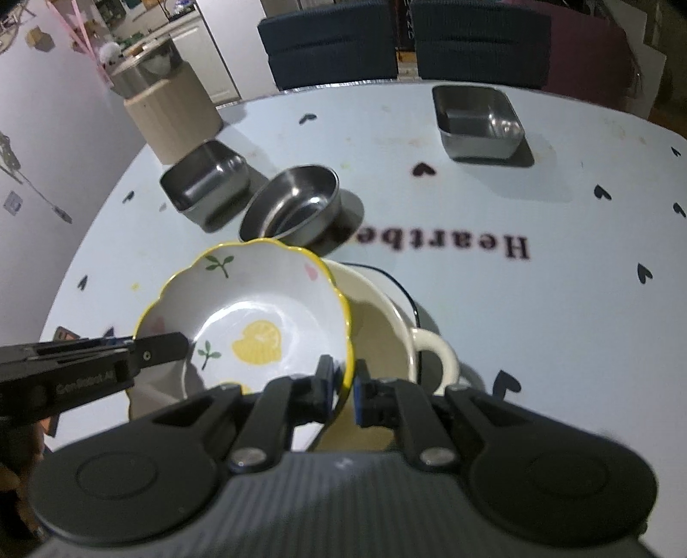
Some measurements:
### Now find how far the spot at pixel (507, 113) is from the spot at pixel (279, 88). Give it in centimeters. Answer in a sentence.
Measured in 3D, the distance from the spot at pixel (279, 88) to the spot at pixel (507, 113) is 78.8 cm.

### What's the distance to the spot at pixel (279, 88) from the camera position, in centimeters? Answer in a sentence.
Along the camera's viewing axis, the spot at pixel (279, 88) is 85.3 cm out.

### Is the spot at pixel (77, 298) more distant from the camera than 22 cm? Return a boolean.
true

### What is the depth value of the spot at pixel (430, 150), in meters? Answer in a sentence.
From the viewpoint of this photo, the spot at pixel (430, 150) is 0.361 m away.

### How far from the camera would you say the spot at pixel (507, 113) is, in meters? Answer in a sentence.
The spot at pixel (507, 113) has a depth from the camera of 0.329 m.

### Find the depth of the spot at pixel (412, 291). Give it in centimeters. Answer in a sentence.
In this image, the depth of the spot at pixel (412, 291) is roughly 27.8 cm.

